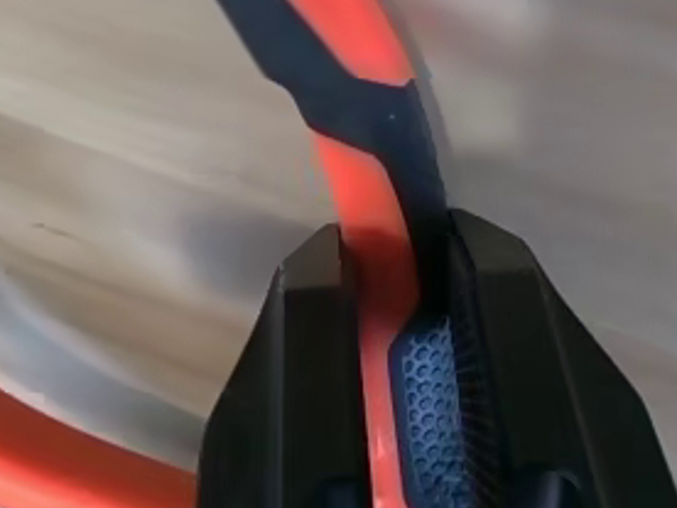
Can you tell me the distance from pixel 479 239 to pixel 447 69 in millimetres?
22

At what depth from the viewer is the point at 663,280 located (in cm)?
12.8

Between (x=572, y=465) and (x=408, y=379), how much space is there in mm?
46

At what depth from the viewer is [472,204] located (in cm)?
12.8

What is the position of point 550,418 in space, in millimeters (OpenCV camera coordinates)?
(20, 15, 90)

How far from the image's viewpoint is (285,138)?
13.9 cm

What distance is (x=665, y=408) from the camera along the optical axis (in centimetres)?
13.7

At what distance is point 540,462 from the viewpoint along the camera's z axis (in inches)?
3.37

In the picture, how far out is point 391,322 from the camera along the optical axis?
0.416 ft

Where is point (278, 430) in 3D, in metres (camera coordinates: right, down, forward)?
(-0.006, 0.016, 0.091)

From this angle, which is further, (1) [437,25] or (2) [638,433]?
(1) [437,25]

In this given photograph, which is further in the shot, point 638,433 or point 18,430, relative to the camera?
point 18,430

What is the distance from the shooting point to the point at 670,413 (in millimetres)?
137

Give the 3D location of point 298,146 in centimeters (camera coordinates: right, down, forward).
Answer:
(-0.6, -1.6, 13.9)

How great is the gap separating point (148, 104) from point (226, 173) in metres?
0.016

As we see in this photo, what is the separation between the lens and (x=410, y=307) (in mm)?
126

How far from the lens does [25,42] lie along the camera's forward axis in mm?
146

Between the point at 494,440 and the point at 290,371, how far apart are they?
0.021 meters

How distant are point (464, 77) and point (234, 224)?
1.77 inches

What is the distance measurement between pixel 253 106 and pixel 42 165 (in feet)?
0.132
